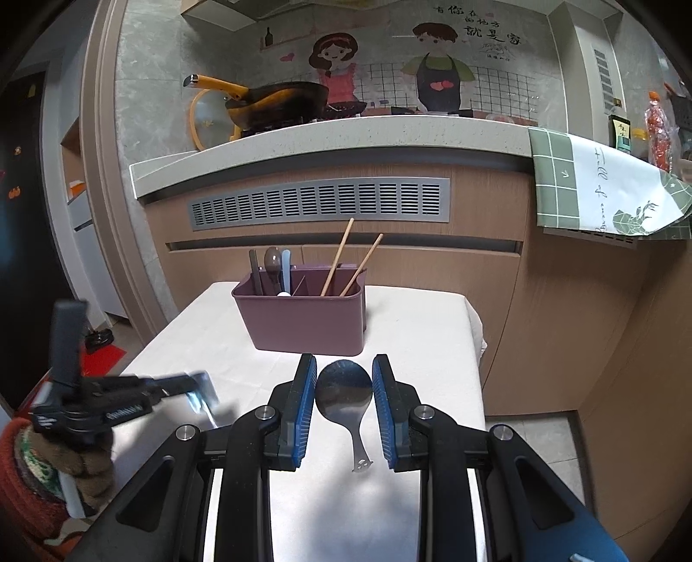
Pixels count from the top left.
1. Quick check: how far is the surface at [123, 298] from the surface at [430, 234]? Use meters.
Roughly 0.898 metres in a straight line.
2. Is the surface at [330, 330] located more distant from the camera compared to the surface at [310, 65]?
no
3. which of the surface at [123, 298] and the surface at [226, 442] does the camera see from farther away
The surface at [123, 298] lies farther out.
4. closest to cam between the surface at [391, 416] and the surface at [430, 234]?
Going with the surface at [391, 416].
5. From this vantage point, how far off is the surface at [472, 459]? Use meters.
Around 0.064 metres.
